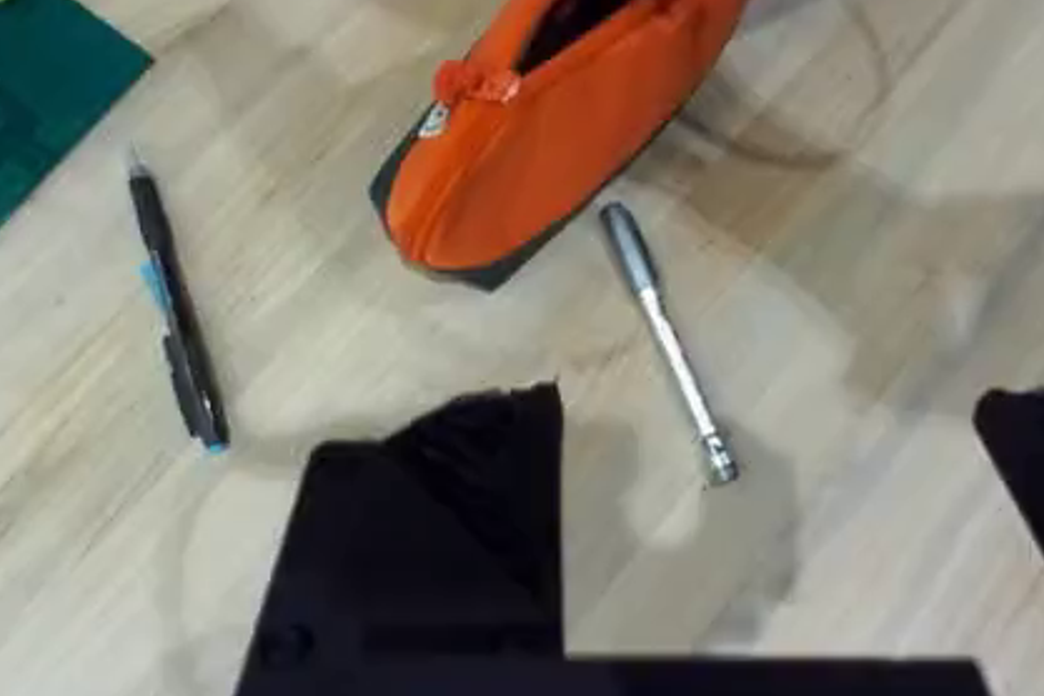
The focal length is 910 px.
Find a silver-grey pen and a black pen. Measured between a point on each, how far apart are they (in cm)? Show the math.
Silver-grey pen: pixel (629, 251), depth ≈ 43.3 cm
Black pen: pixel (161, 271), depth ≈ 40.5 cm
Gap in the image plane ≈ 21.0 cm
Depth gap = 43.3 - 40.5 = 2.8 cm
Straight-line distance = √(gap in the image plane² + depth gap²) = √(21.0² + 2.8²) = 21.2 cm
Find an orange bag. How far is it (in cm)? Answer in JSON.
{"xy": [589, 58], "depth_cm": 35.9}
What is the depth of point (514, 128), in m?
0.35
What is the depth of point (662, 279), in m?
0.44
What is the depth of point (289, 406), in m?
0.41
